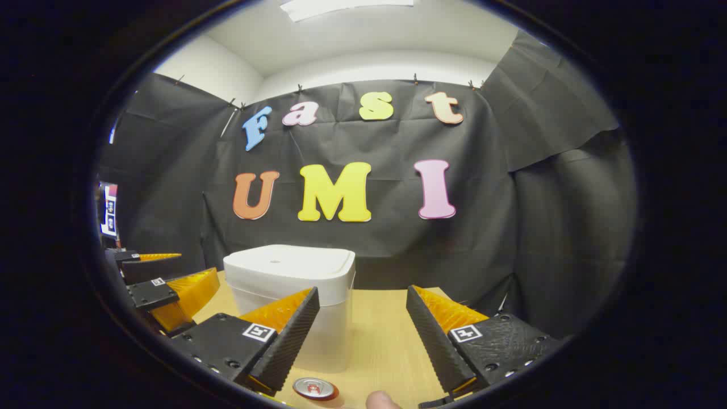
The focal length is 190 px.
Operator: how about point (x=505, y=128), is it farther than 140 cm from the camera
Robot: no
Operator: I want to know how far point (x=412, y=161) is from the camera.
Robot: about 79.9 cm
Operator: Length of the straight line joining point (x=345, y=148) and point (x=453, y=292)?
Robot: about 95.7 cm
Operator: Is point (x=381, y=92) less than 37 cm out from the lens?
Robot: no
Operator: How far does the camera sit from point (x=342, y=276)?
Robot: about 22.6 cm
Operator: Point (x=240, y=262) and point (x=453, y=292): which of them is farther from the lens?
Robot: point (x=453, y=292)
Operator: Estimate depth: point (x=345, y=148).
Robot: about 85.7 cm
